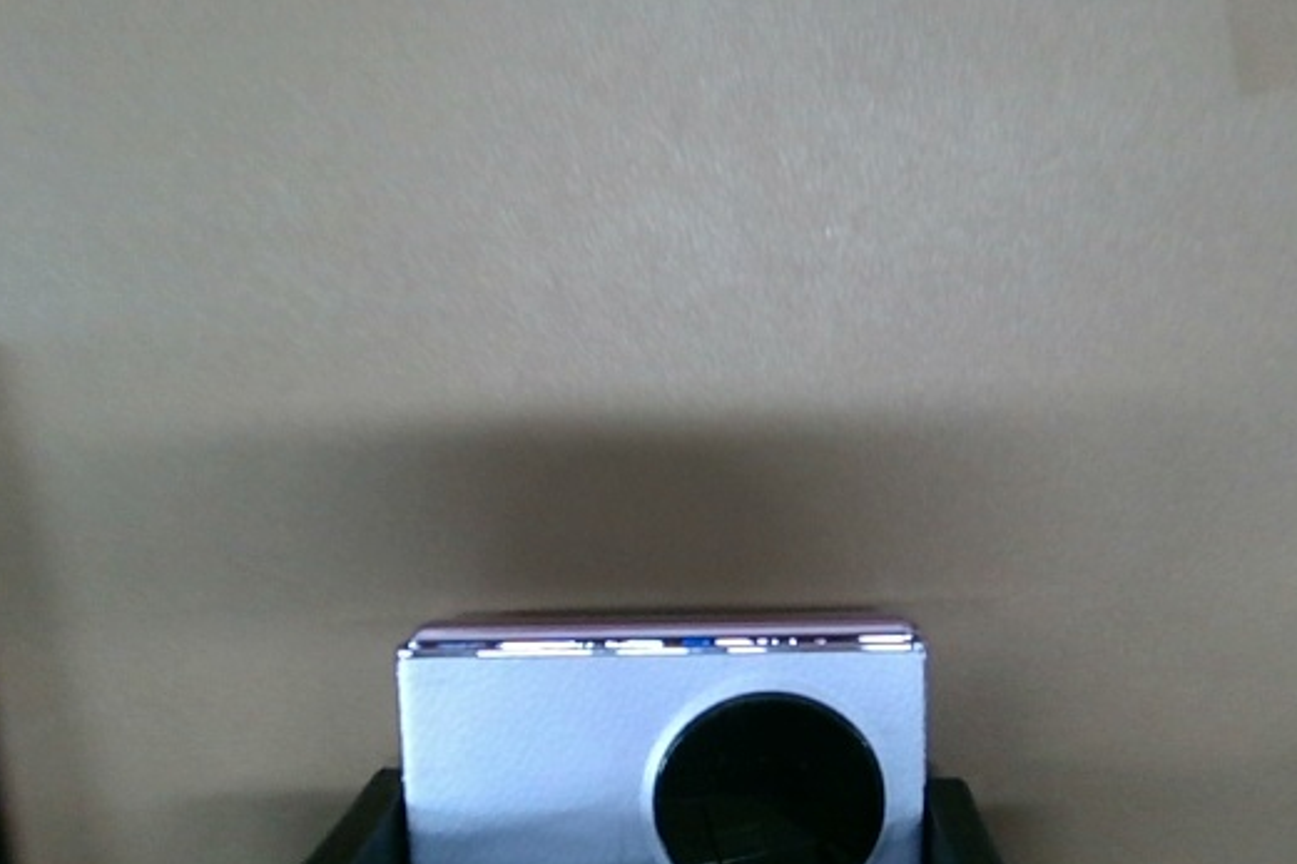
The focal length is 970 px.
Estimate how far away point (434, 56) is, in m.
0.140
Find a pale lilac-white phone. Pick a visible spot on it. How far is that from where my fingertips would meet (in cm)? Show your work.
Where the fingertips would meet: pixel (671, 809), depth ≈ 16.4 cm
Pale lilac-white phone: pixel (663, 810), depth ≈ 13.5 cm
Forward = object depth − fingertip depth = 13.5 − 16.4 = -2.9 cm
Right of the fingertips ≈ 0.1 cm
Down from the fingertips ≈ -1.1 cm
Straight-line distance = √(forward² + right² + down²) = √((-2.9)² + 0.1² + (-1.1)²) = 3.1 cm
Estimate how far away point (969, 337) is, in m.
0.145
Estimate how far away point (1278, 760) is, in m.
0.152
